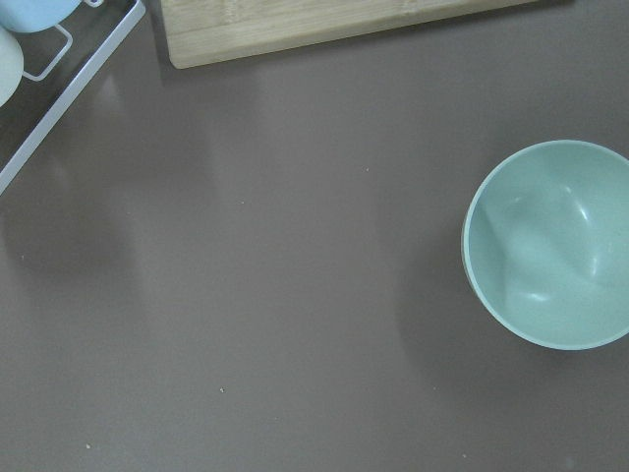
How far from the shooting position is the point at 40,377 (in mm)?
352

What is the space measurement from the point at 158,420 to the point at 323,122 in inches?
10.32

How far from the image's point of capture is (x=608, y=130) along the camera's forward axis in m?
0.356

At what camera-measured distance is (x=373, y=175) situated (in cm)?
35.5

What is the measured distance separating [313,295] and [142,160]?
170 mm

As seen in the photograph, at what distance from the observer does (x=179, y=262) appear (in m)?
0.355

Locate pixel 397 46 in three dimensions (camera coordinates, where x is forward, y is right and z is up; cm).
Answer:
(36.1, 6.5, 15.1)

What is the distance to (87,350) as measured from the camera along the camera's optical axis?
35.2 cm

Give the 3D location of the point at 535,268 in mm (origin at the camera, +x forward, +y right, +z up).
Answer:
(350, 168, -23)

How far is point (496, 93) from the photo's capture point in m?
0.358

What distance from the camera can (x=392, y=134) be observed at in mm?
357

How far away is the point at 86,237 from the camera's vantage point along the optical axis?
0.357 metres

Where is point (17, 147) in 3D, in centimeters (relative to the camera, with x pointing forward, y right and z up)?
(35.8, -23.4, 7.2)

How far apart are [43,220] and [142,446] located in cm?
19.1

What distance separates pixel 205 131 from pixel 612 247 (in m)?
0.317

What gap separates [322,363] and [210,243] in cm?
12.6

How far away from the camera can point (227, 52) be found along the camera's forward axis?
34.8cm

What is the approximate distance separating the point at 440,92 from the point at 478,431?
0.260 m
